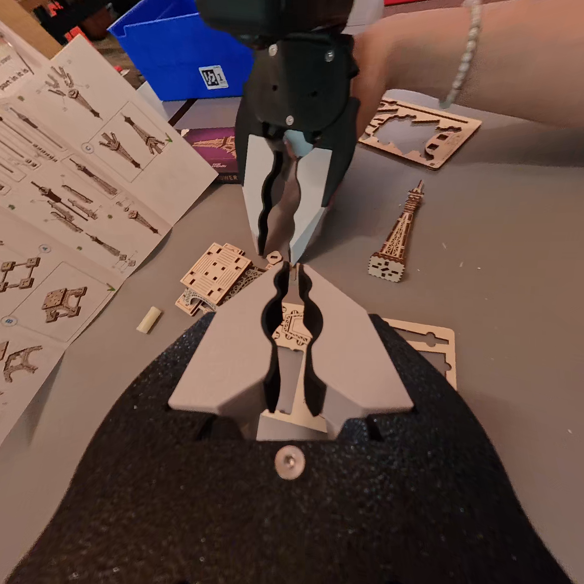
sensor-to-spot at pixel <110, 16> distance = 3.047 meters
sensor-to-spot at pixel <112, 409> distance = 0.063 meters
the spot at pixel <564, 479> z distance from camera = 0.142 meters
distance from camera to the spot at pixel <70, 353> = 0.244 meters
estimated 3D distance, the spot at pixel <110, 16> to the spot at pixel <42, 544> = 5.061 meters
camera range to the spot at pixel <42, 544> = 0.042 meters
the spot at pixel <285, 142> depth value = 0.221 meters
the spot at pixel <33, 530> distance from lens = 0.179 meters
